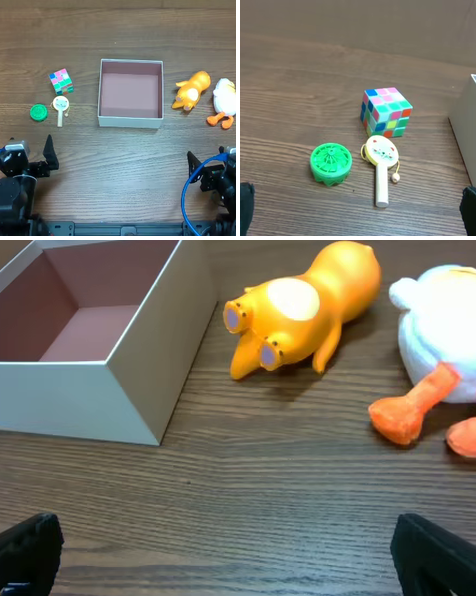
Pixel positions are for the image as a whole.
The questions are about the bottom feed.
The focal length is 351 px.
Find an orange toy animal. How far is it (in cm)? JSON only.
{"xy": [304, 309], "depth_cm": 24.5}
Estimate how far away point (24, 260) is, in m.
0.360
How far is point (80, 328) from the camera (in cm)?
41.0
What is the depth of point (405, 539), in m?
0.088
